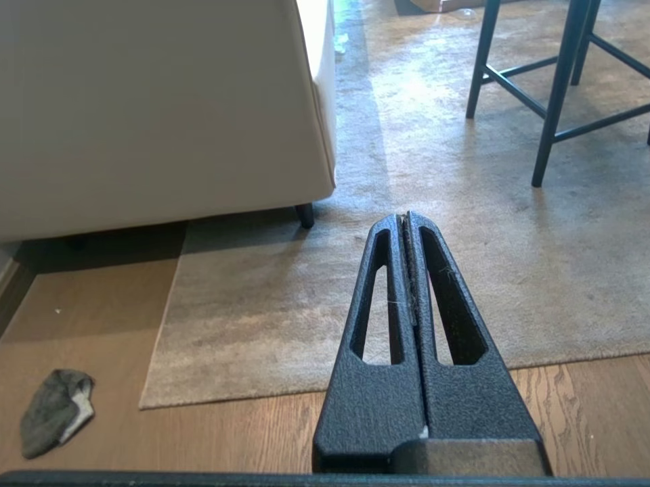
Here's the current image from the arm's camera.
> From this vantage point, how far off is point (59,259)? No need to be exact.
126 centimetres
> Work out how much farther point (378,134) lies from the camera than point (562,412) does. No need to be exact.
63 centimetres
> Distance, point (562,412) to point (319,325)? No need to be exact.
51 centimetres
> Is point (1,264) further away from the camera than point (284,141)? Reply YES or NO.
YES
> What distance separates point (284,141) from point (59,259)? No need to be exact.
78 centimetres
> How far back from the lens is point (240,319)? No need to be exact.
101 centimetres
